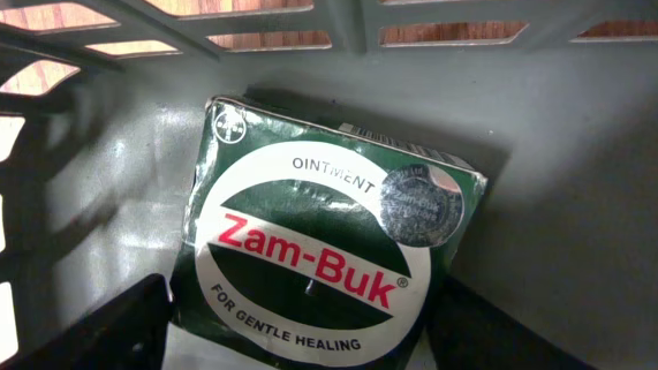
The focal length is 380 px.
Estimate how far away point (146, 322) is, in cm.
8.7
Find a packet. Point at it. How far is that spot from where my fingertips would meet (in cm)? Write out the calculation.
Where the fingertips would meet: at (290, 295), depth ≈ 9.5 cm
Packet: at (331, 208), depth ≈ 8.6 cm
Forward = object depth - fingertip depth = 8.6 - 9.5 = -0.9 cm
Right of the fingertips ≈ 0.9 cm
Down from the fingertips ≈ -2.4 cm
Distance = √(forward² + right² + down²) = √((-0.9)² + 0.9² + (-2.4)²) = 2.7 cm
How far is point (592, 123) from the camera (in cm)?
9.5
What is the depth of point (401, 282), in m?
0.084
